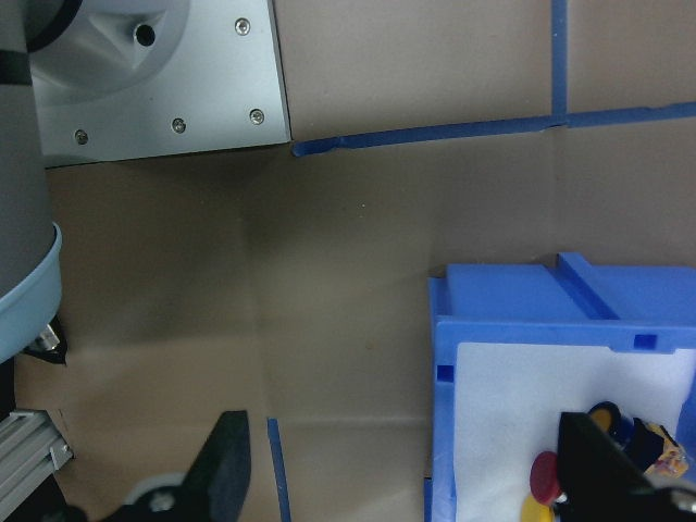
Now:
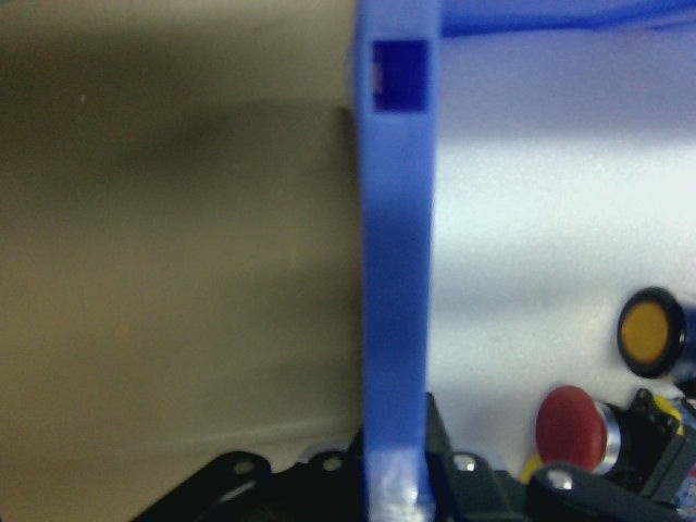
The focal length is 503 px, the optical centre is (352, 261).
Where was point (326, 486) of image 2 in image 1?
on the gripper
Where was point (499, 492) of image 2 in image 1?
on the gripper
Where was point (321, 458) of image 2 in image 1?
on the gripper
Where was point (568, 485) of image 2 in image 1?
on the gripper
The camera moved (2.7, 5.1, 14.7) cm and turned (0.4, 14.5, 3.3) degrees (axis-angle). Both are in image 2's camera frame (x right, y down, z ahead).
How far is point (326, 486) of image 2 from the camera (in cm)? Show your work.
In image 1: it moves with the camera, so can't triangulate
Depth by eye: about 10.9 cm
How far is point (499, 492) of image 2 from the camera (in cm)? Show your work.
In image 1: it moves with the camera, so can't triangulate
Depth by eye: about 10.3 cm
